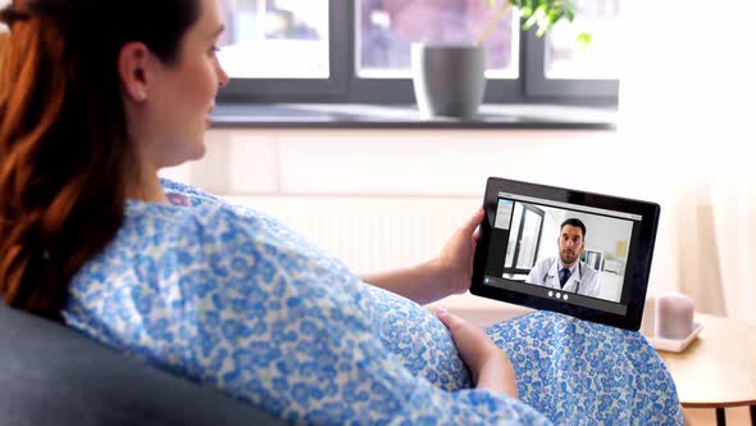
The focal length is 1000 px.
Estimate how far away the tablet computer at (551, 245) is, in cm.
139.8
